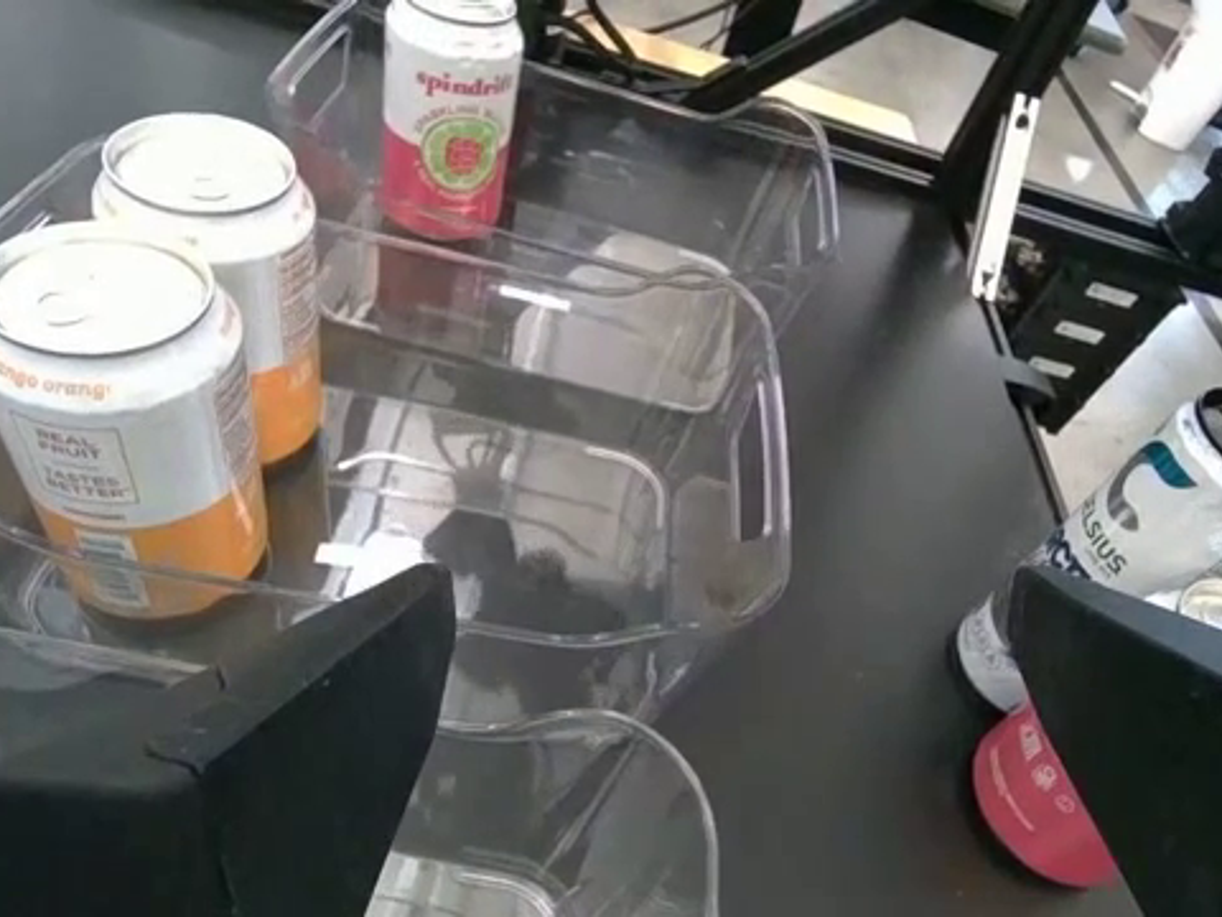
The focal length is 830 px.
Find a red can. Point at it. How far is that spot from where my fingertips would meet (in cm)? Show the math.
Where the fingertips would meet: pixel (743, 610), depth ≈ 11.0 cm
Red can: pixel (451, 72), depth ≈ 39.4 cm
Forward = object depth - fingertip depth = 39.4 - 11.0 = 28.4 cm
Right of the fingertips ≈ -11.3 cm
Down from the fingertips ≈ -20.8 cm
Distance = √(forward² + right² + down²) = √(28.4² + (-11.3)² + (-20.8)²) = 37.0 cm
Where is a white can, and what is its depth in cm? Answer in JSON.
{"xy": [197, 182], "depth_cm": 26.6}
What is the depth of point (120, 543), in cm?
25.2
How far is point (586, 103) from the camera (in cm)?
51.3
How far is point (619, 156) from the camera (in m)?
0.540
